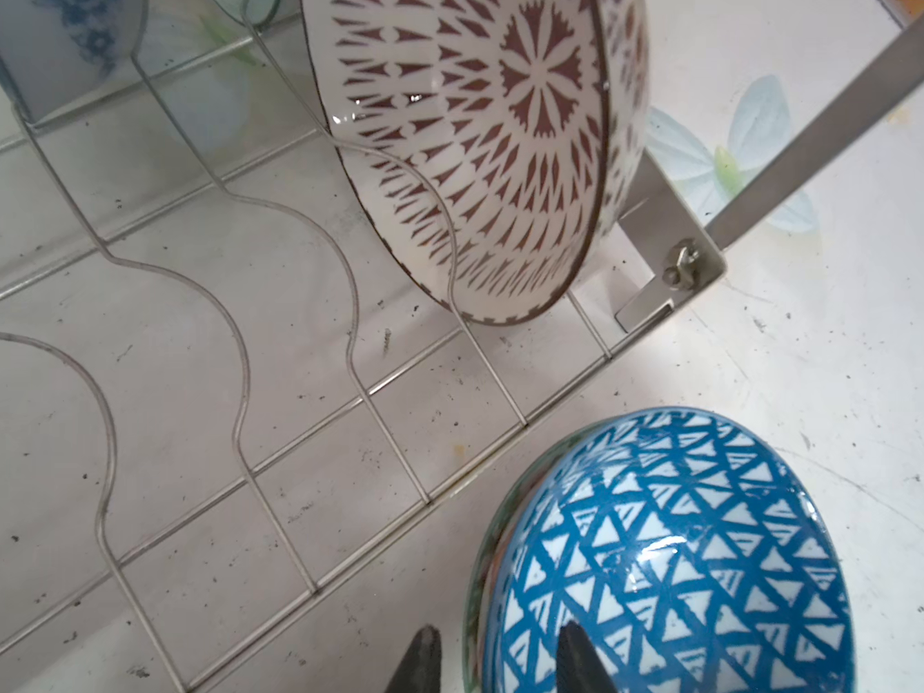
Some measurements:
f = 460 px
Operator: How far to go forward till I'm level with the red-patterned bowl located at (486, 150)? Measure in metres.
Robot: 0.118 m ahead.
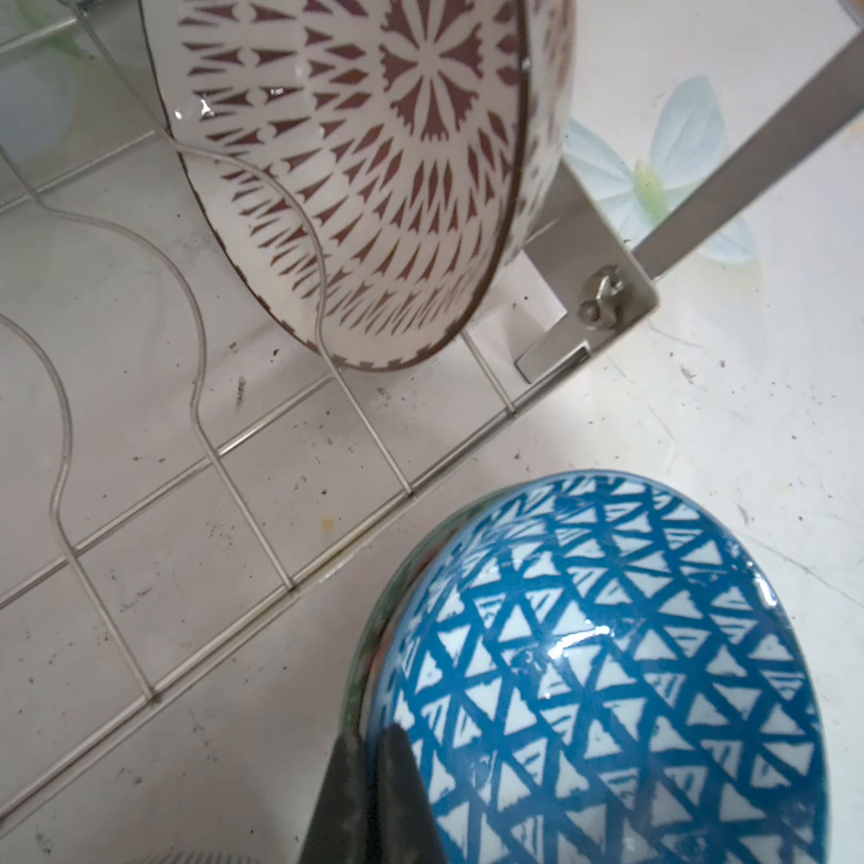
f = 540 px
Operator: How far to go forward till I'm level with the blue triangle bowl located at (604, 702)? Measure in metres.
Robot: 0.042 m ahead.
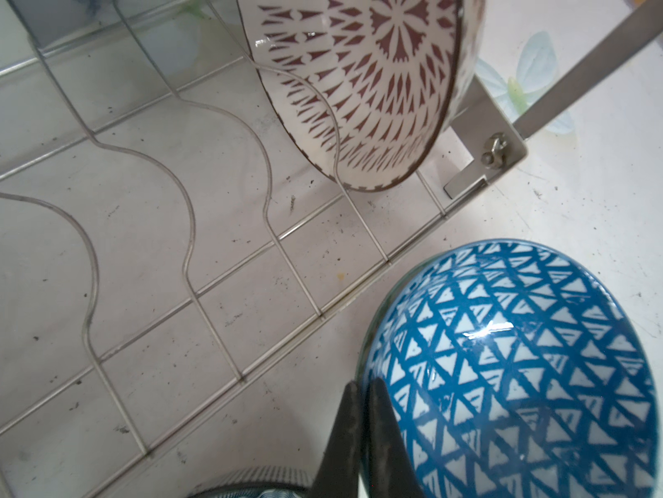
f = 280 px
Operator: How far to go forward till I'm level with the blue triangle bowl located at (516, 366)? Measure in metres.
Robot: 0.037 m ahead.
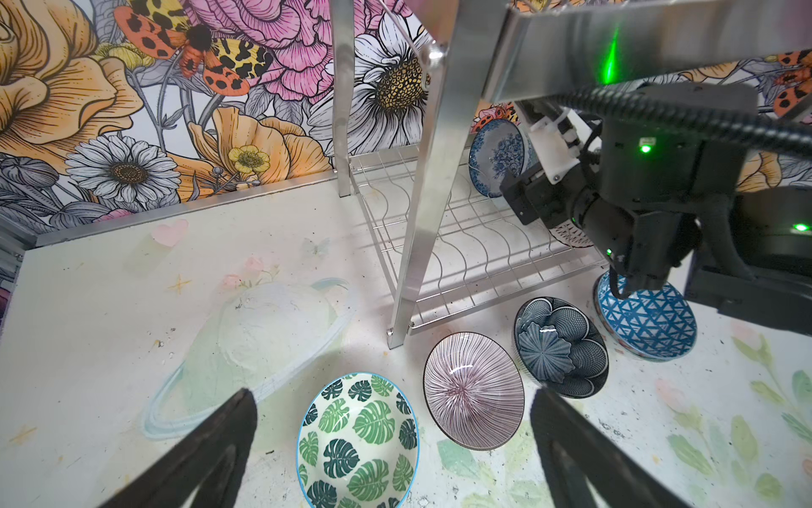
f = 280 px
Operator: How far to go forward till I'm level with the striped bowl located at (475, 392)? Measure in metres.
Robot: 0.177 m ahead.
